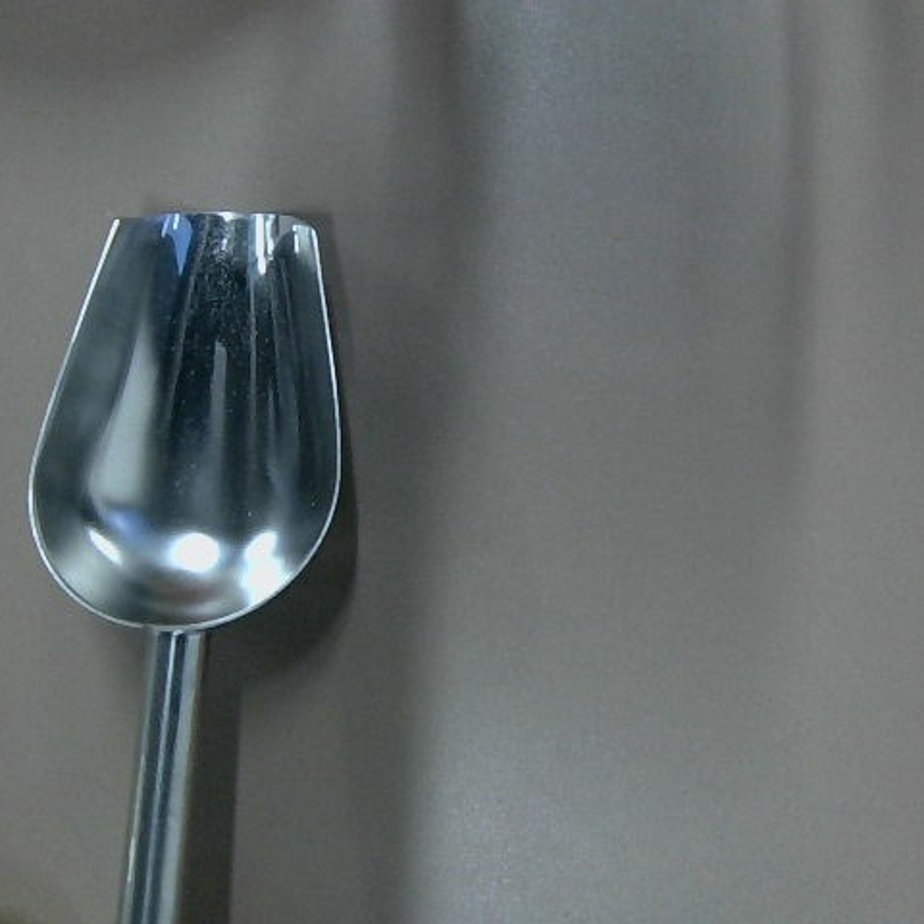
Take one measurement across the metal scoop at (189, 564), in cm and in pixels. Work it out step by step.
Physical size ≈ 7.9 cm
Edge pixels: (31, 516), (277, 591)
Apparent size = sqrt((277 - 31)^2 + (591 - 516)^2) = 257 px
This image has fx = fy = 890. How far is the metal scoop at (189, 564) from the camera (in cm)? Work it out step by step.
Depth = focal length * physical size / apparent size = 890 * 7.9 / 257 = 27.4 cm
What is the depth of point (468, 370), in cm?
31.7
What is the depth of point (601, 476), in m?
0.315
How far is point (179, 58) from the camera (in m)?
0.321
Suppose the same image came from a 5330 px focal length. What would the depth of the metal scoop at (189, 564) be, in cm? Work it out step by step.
Depth = focal length * physical size / apparent size = 5330 * 7.9 / 257 = 163.8 cm
